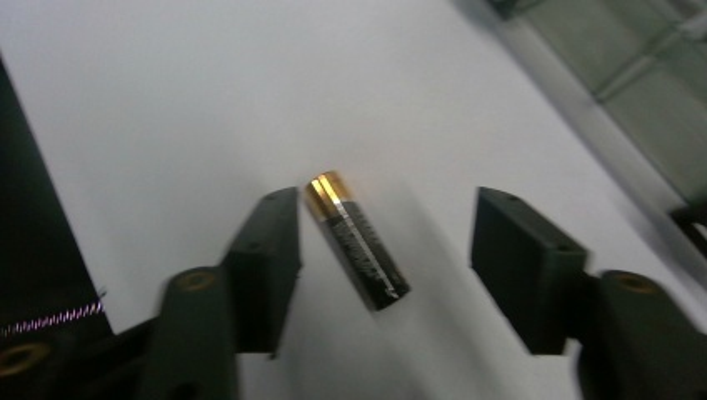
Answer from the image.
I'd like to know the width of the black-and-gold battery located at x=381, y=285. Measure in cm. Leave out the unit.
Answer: 1.5
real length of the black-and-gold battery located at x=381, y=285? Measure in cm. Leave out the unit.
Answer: 5.0
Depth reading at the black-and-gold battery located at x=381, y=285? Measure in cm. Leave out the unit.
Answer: 11.9
